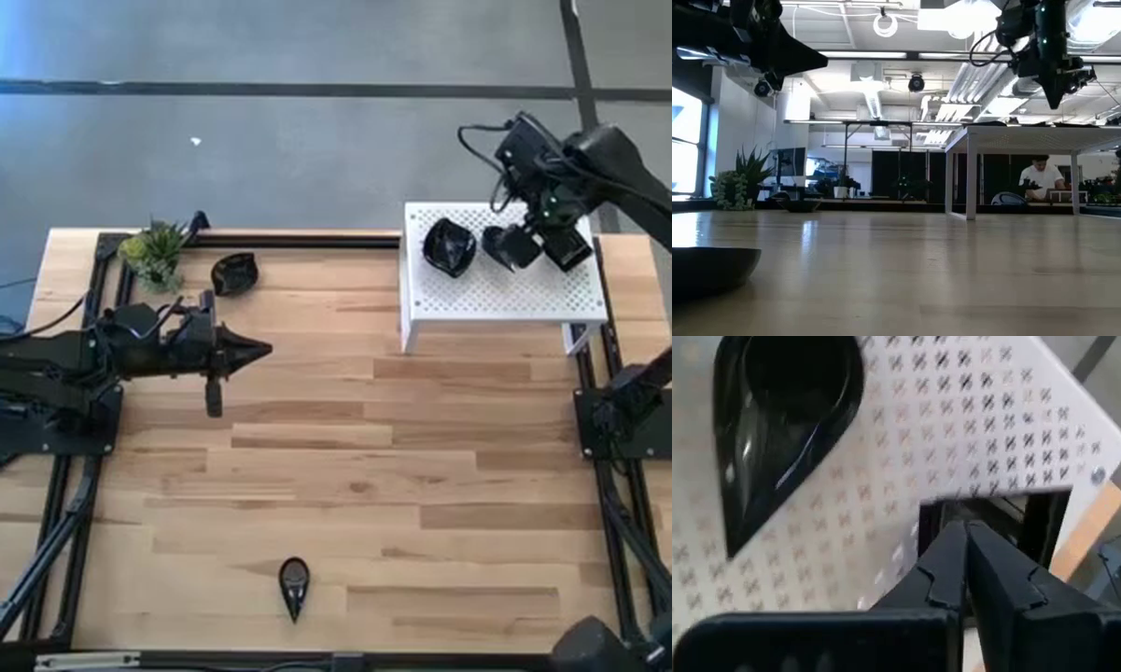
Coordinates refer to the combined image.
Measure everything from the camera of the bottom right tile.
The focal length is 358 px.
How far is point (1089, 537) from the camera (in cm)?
43.2
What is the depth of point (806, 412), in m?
0.139
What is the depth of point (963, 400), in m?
0.176
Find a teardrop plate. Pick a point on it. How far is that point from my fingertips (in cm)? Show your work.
Where the fingertips would meet: at (969, 535), depth ≈ 10.9 cm
Teardrop plate: at (779, 414), depth ≈ 13.5 cm
Ahead = object depth - fingertip depth = 13.5 - 10.9 = 2.6 cm
Right of the fingertips ≈ -6.9 cm
Down from the fingertips ≈ -4.1 cm
Straight-line distance = √(ahead² + right² + down²) = √(2.6² + (-6.9)² + (-4.1)²) = 8.4 cm
